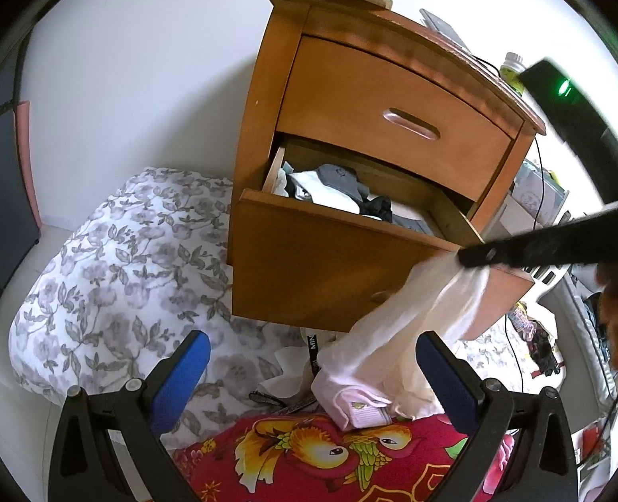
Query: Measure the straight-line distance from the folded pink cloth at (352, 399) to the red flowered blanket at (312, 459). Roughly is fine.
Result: Approx. 8 centimeters
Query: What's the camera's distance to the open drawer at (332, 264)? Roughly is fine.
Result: Approx. 21 centimeters
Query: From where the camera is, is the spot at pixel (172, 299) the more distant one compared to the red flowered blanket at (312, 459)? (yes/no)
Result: Yes
